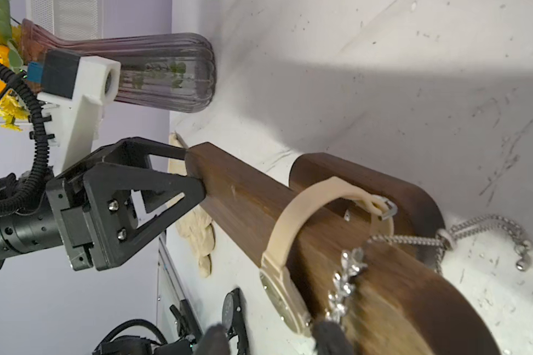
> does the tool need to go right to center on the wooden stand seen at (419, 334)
Yes.
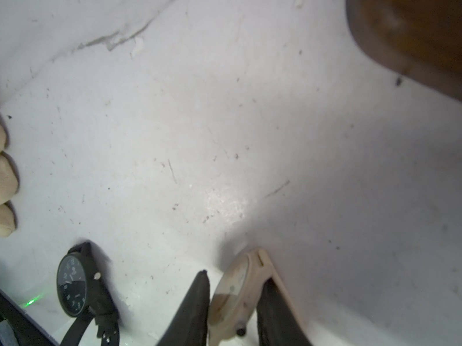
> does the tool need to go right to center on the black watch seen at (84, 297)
No.
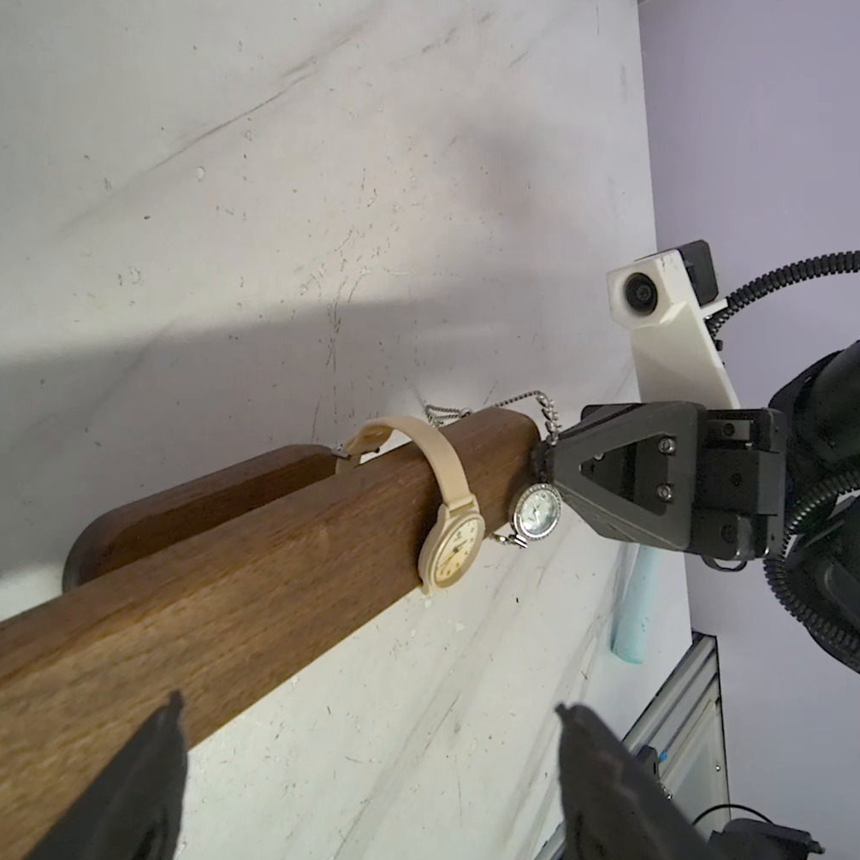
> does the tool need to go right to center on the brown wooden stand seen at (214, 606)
No.
